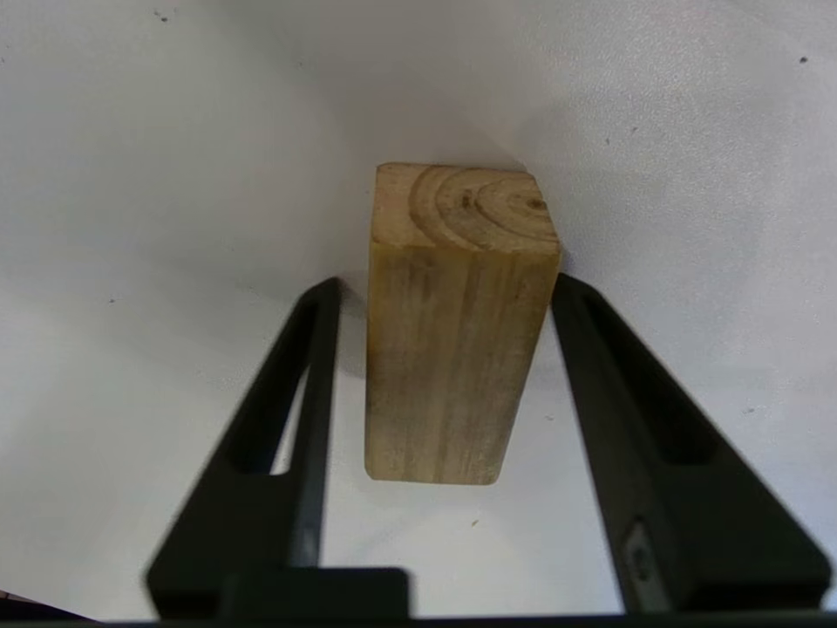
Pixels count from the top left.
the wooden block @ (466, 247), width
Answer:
3.1 cm.
